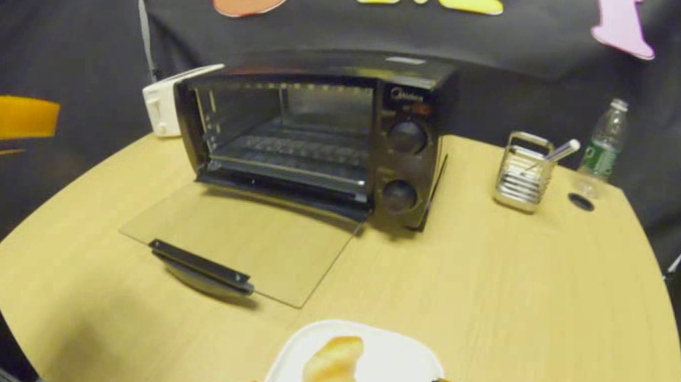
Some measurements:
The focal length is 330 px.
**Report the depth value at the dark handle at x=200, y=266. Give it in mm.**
I'd estimate 290 mm.

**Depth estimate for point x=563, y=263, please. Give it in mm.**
It's about 332 mm away.

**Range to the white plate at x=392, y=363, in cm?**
Around 23.0 cm.

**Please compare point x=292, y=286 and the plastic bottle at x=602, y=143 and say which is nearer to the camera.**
Pretty sure it's point x=292, y=286.

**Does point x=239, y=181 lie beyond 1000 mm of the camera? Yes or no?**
no

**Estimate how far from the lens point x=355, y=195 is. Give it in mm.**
Its depth is about 406 mm.

